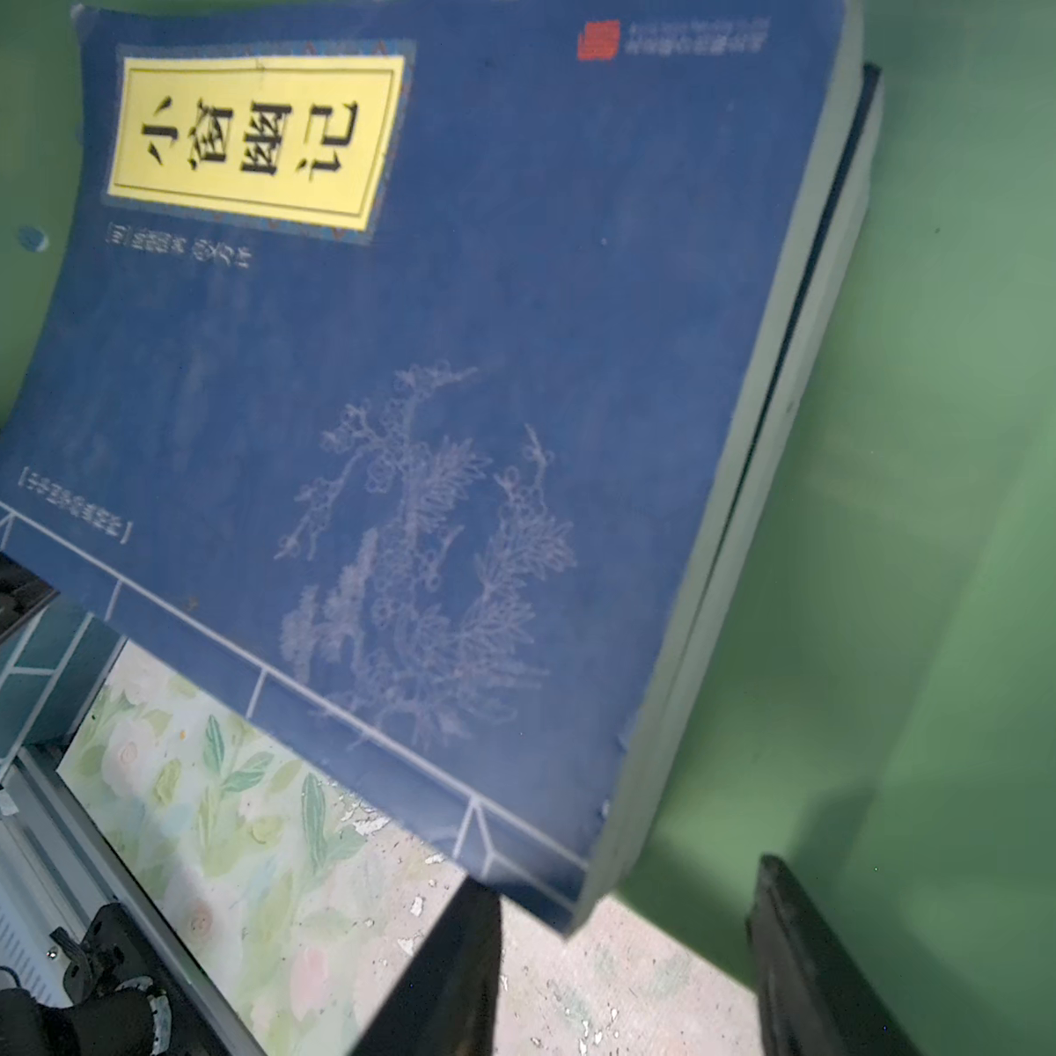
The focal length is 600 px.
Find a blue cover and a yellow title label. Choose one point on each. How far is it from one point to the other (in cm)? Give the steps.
Blue cover: at (359, 456), depth ≈ 10.9 cm
Yellow title label: at (253, 134), depth ≈ 13.0 cm
Gap across the image ≈ 7.6 cm
Depth gap = 13.0 − 10.9 = 2.1 cm
Straight-line distance = √(gap across the image² + depth gap²) = √(7.6² + 2.1²) = 7.9 cm
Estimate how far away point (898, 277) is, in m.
0.11
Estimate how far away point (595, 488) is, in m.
0.09
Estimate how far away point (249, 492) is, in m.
0.12
